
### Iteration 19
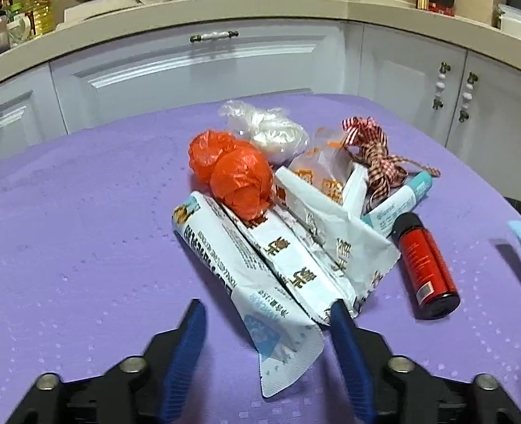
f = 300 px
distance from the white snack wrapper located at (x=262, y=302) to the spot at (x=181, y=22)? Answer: 68.4 centimetres.
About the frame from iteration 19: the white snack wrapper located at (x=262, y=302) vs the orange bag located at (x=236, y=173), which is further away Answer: The orange bag.

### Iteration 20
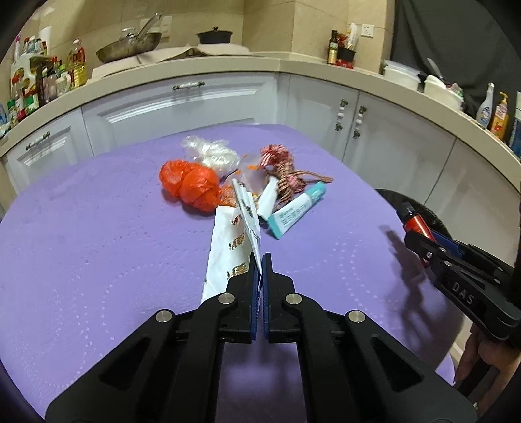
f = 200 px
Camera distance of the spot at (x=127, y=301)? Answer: 12.7 centimetres.
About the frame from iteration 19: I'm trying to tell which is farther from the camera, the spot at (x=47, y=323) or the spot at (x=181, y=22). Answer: The spot at (x=181, y=22).
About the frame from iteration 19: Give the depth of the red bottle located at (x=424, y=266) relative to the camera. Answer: 14.9 centimetres.
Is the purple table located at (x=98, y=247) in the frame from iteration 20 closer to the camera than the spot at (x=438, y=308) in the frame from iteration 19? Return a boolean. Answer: False
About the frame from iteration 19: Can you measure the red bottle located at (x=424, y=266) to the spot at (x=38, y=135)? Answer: 77.8 centimetres.
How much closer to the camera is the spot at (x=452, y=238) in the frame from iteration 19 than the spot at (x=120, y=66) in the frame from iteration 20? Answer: 27.6 centimetres.
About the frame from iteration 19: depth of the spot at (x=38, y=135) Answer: 56.2 centimetres.
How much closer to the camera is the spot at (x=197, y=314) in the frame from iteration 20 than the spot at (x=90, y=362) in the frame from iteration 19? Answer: 5.8 centimetres.
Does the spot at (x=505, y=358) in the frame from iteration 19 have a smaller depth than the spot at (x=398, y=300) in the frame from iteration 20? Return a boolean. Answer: True
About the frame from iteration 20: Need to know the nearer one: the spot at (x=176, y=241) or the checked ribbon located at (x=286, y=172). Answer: The spot at (x=176, y=241).
